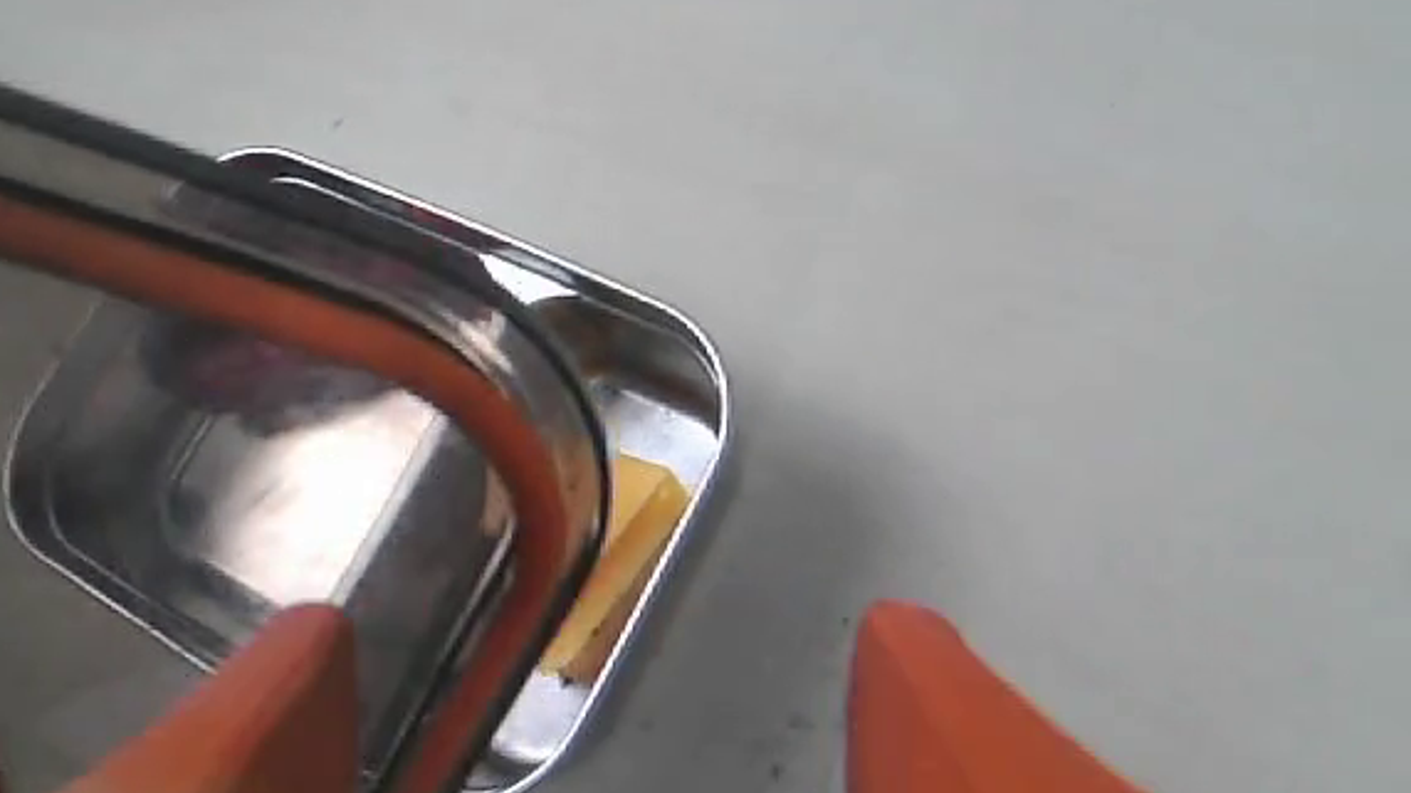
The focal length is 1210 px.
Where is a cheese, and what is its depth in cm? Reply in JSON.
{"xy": [646, 492], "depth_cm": 35.0}
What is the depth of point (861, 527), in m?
0.365
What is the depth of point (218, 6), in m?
0.530
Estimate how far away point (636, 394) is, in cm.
40.1
